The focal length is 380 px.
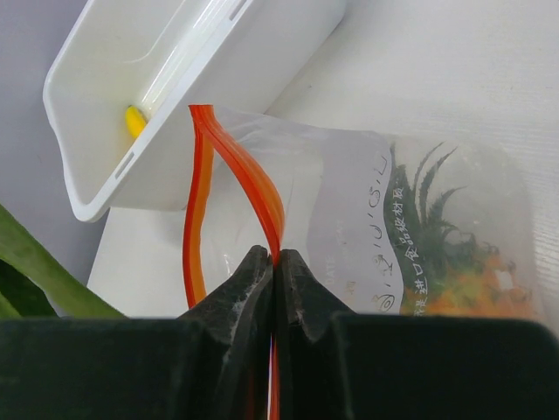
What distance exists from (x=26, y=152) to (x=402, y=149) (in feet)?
1.886

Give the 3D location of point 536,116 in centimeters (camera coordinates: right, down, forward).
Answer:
(21.7, -7.9, 31.4)

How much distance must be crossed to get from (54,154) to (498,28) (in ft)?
2.130

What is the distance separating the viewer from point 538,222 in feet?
0.986

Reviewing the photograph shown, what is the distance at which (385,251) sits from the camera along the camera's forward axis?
333 millimetres

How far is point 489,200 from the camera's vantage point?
1.065ft

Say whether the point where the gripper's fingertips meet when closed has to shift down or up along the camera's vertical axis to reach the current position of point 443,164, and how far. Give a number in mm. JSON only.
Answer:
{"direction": "up", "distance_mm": 60}

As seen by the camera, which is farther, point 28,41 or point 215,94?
point 28,41

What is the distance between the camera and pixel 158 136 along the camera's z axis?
0.392 metres

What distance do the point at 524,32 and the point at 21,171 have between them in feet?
2.285

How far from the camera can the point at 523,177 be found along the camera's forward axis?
31.2 cm

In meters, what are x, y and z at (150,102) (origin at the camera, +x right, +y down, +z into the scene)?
(-0.227, -0.189, 0.663)

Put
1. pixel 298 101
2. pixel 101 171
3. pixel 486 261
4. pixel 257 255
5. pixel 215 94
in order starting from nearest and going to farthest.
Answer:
pixel 257 255 → pixel 486 261 → pixel 215 94 → pixel 298 101 → pixel 101 171

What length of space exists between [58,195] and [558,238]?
0.700 m

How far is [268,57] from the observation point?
414mm

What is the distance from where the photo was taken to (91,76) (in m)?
0.605

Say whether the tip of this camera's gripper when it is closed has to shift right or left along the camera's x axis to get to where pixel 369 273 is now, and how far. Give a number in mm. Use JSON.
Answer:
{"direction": "right", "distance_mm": 79}

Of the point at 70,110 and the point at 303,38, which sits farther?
the point at 70,110

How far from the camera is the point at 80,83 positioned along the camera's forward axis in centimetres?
60.0

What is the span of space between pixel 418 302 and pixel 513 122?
6.95 inches

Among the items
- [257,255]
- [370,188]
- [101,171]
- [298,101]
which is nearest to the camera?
[257,255]

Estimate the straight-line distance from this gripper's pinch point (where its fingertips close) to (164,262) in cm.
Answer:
45.5

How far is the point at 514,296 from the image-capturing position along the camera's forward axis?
298mm

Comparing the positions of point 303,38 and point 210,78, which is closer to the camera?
point 210,78

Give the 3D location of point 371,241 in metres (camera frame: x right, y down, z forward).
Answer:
(0.083, 0.029, 0.339)

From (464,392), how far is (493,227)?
0.335 meters

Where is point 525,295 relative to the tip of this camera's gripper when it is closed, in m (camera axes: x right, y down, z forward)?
(0.196, 0.050, 0.145)
